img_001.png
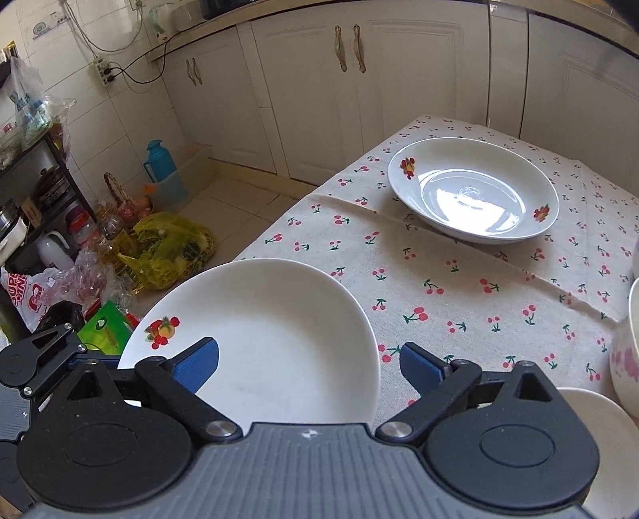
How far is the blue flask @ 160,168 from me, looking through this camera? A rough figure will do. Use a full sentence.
The blue flask @ 160,168 sits 1.34 meters from the camera.
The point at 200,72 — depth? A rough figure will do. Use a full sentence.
Relative to the camera, the point at 200,72 sits at a depth of 1.05 meters.
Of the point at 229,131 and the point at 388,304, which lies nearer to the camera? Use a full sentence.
For the point at 229,131 versus the point at 388,304, closer to the camera is the point at 388,304.
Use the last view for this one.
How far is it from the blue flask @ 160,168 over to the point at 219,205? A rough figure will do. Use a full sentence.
The actual distance between the blue flask @ 160,168 and the point at 219,205 is close to 0.40 meters.
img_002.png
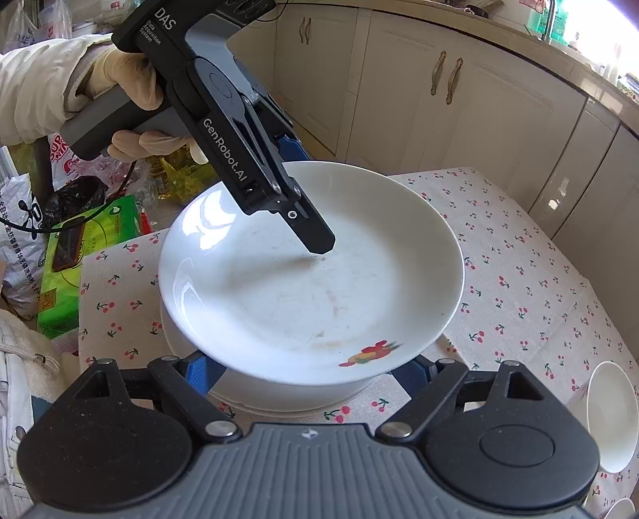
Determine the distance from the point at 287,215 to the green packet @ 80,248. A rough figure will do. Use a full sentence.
The green packet @ 80,248 lies at a distance from the point at 287,215 of about 0.64 meters.
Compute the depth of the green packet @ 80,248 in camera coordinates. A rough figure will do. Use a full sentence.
Along the camera's viewing axis, the green packet @ 80,248 is 0.54 meters out.
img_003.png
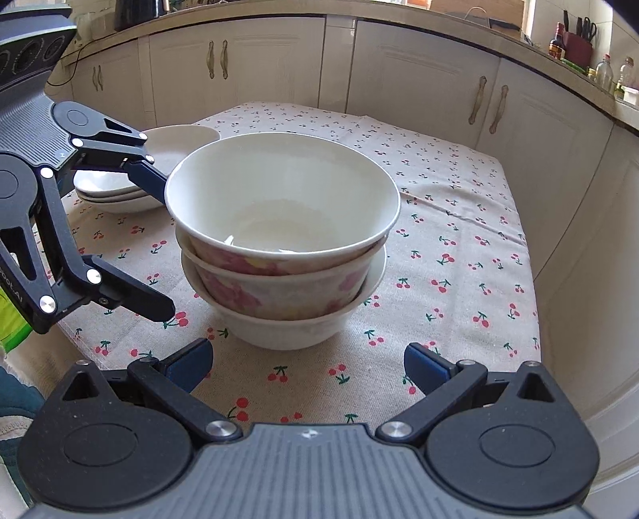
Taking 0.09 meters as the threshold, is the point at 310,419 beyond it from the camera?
Yes
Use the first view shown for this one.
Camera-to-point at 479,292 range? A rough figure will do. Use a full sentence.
The point at 479,292 sits 0.20 meters from the camera.
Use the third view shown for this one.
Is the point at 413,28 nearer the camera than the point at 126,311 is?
No
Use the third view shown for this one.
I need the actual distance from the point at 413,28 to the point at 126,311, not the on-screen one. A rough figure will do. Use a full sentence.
The point at 413,28 and the point at 126,311 sit about 0.82 meters from each other.
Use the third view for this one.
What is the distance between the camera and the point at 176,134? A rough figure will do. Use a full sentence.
In camera coordinates, the point at 176,134 has a depth of 0.35 meters.
